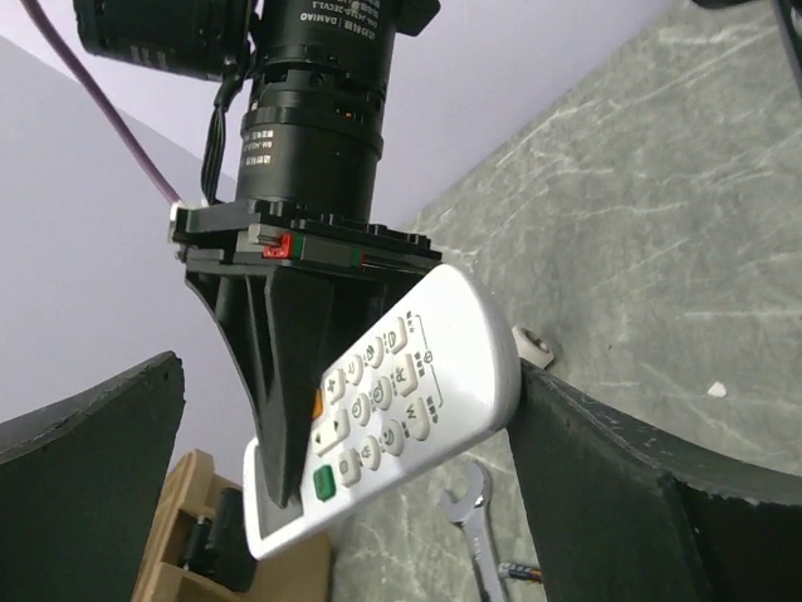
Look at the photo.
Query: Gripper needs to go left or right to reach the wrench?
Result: right
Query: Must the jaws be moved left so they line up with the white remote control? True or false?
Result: false
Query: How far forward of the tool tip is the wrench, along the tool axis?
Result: 56mm
